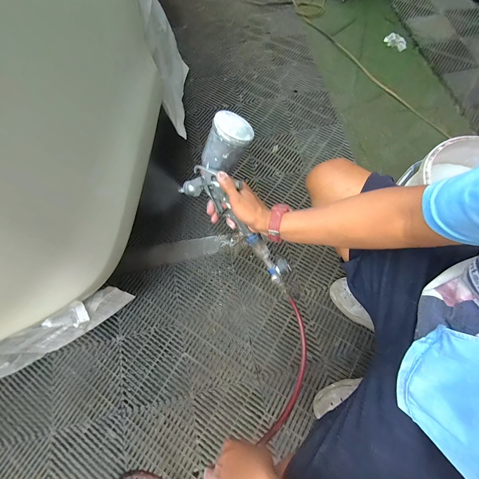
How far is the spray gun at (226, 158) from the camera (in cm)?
48.9
